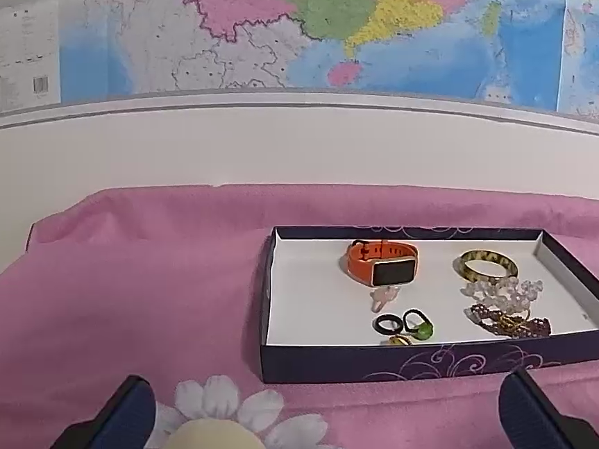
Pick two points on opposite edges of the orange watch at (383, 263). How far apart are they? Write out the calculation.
True size: about 6.7 cm
Edge pixels: (343, 263), (418, 263)
Size in the image = 418 - 343 = 75 px
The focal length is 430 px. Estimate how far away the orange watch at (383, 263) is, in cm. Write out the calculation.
Depth = focal length * true size / size in the image = 430 * 6.7 / 75 = 38.4 cm
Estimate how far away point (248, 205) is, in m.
0.492
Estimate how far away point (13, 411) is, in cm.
21.4
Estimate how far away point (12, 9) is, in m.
0.379
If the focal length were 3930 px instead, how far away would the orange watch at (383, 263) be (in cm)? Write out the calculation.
Depth = focal length * true size / size in the image = 3930 * 6.7 / 75 = 351.1 cm
